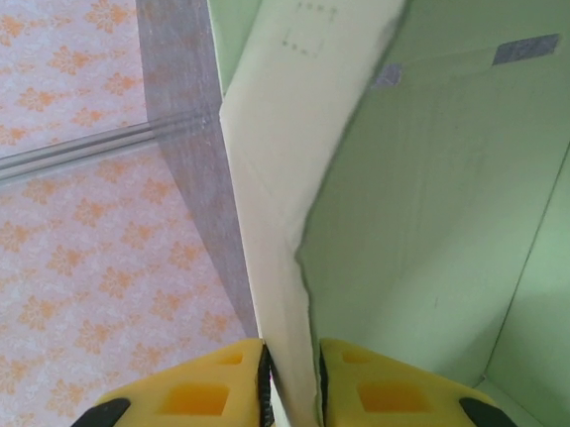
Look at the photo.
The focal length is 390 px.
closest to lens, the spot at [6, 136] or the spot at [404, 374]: the spot at [404, 374]
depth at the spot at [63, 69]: 56.7 cm
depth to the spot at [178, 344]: 66.9 cm
